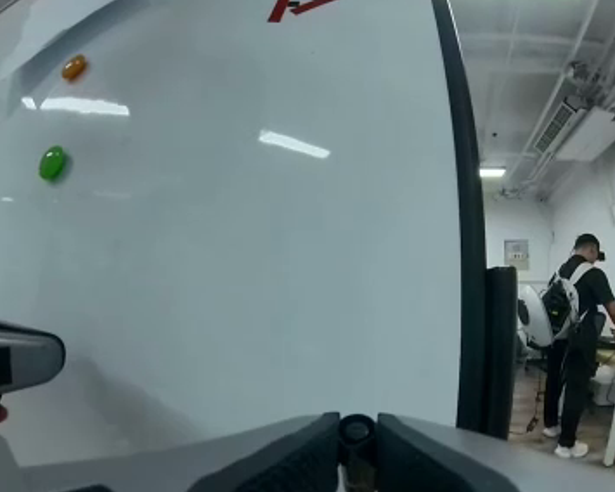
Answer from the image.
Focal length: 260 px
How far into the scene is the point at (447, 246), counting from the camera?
16.4 centimetres.
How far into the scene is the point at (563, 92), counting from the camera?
172.2 centimetres.
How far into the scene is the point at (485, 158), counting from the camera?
335.6 centimetres.
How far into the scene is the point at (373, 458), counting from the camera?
8.3 centimetres.
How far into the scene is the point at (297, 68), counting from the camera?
19.9 centimetres.
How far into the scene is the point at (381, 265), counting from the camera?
16.4 centimetres.
